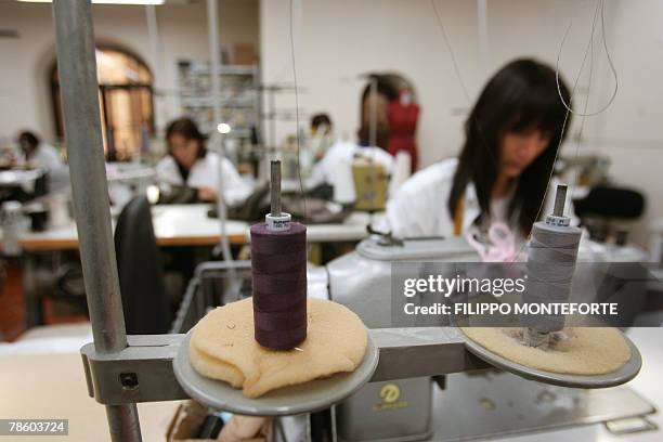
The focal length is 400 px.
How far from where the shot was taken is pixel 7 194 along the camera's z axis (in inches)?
149

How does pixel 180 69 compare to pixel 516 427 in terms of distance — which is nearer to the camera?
pixel 516 427

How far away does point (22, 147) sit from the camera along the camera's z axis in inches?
185

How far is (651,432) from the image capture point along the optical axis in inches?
24.0

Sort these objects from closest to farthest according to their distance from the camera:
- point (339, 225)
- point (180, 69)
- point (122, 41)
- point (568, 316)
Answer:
point (568, 316)
point (339, 225)
point (122, 41)
point (180, 69)

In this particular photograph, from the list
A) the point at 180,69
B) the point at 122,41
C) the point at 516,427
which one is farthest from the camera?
the point at 180,69

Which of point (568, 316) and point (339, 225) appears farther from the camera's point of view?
point (339, 225)

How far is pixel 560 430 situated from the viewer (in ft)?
2.01

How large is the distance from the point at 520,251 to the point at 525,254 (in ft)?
0.24

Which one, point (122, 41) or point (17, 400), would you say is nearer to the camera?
point (17, 400)

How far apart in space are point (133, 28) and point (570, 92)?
628 centimetres

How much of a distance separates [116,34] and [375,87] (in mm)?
2696

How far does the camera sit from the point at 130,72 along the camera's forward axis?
20.1 feet

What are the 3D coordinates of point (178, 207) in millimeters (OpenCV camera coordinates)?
(-969, -86, 2521)

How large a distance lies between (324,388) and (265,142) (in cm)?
259

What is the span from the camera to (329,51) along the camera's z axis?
3752 mm

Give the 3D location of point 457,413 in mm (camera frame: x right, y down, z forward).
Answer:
(211, 321, 665)

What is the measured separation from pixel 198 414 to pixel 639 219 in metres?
1.92

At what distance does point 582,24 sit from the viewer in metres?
0.42

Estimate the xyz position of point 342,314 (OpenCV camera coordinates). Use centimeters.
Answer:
(1, 10, 41)

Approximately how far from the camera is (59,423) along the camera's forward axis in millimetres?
567

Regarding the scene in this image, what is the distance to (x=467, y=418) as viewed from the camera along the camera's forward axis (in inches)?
25.8

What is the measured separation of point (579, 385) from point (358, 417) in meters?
0.33
